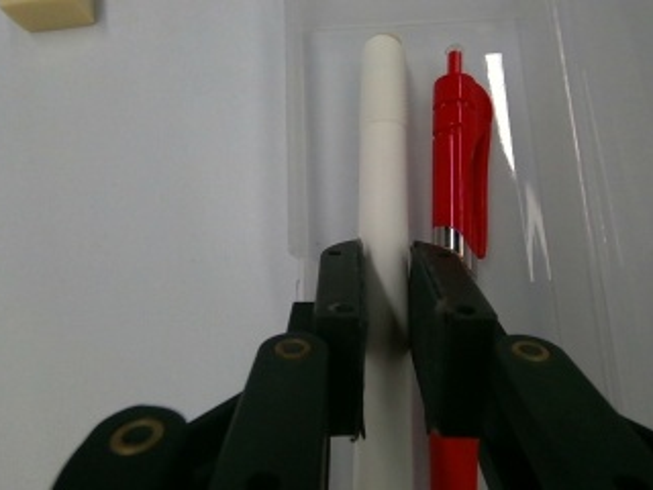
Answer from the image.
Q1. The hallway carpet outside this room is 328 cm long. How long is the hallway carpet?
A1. The hallway carpet is 328 cm long.

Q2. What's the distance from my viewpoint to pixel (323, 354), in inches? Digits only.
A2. 2.6

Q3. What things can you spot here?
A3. Red pen, white stick, clear tray, black gripper, pale yellow block

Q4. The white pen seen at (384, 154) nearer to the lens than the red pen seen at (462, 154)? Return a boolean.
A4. True

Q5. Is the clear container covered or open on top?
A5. It looks open on top.

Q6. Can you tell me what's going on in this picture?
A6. A black robotic gripper is positioned around a white pen-like stick lying beside a red pen in a clear plastic tray on a pale surface.

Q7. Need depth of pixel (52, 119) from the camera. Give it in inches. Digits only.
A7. 5.5

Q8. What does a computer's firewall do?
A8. It monitors network traffic and blocks connections that aren't allowed.

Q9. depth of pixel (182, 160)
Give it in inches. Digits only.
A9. 5.3

